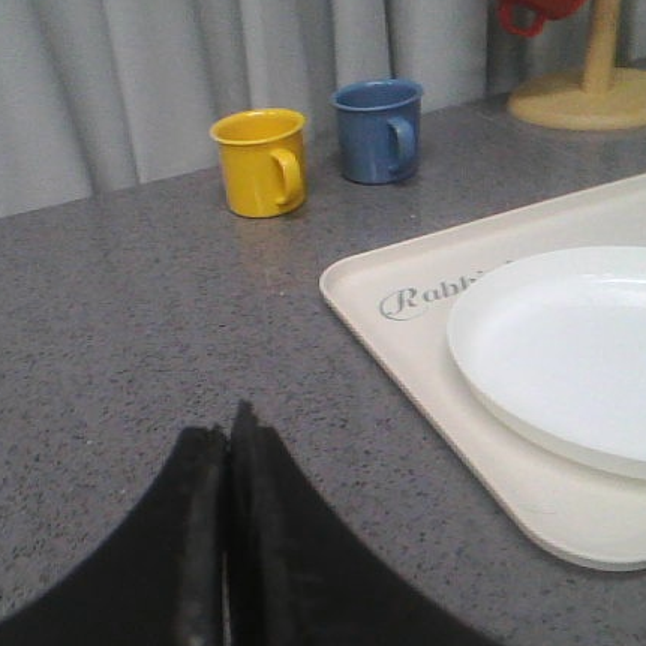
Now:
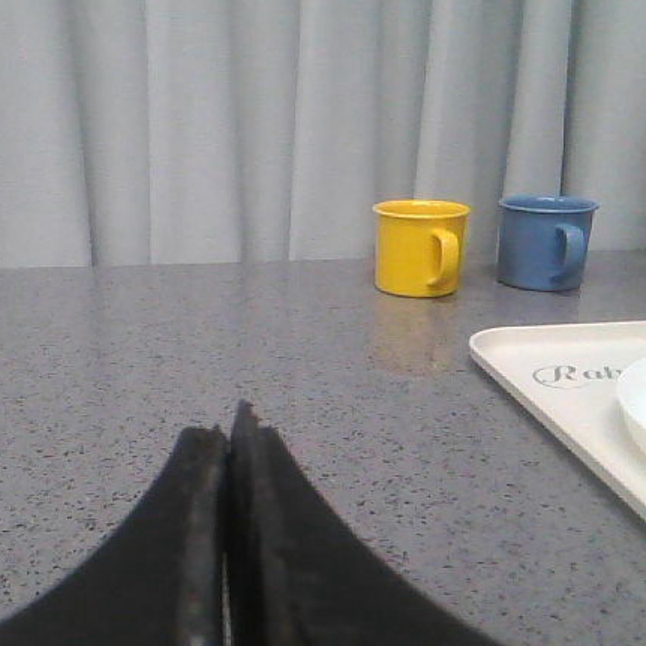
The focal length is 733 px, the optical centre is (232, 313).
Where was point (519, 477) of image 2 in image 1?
[373, 441]
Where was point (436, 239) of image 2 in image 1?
[277, 161]
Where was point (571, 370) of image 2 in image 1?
[412, 294]
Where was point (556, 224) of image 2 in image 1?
[387, 119]
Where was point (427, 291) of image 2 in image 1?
[278, 210]
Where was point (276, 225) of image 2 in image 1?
[119, 151]
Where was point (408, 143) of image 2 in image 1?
[235, 40]
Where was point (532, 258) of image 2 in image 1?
[370, 154]
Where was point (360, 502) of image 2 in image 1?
hidden
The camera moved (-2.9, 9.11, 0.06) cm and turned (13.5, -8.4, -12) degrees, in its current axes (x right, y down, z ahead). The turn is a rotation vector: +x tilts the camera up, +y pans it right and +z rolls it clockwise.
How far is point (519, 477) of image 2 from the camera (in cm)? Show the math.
In image 1: (373, 441)
Lens distortion: small
Corrected for the turn = (373, 441) rotated by (-13.5, 8.4, 12) degrees = (451, 681)
Parallax in y = 681 - 477 = 204 px
Pixels from centre = 681 - 313 = 368 px
Depth = (focal length × move down - pixels from centre × move ahead) / parallax = (733 × 9.11 - 368 × 0.06) / 204 = (6677.63 - 22.08) / 204 = 6655.55 / 204 = 32.6 cm
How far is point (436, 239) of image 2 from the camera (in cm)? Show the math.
In image 1: (277, 161)
Lens distortion: small
Corrected for the turn = (277, 161) rotated by (-13.5, 8.4, 12) degrees = (397, 358)
Parallax in y = 358 - 239 = 119 px
Pixels from centre = 358 - 313 = 45 px
Depth = (focal length × move down - pixels from centre × move ahead) / parallax = (733 × 9.11 - 45 × 0.06) / 119 = (6677.63 - 2.7) / 119 = 6674.93 / 119 = 56.1 cm
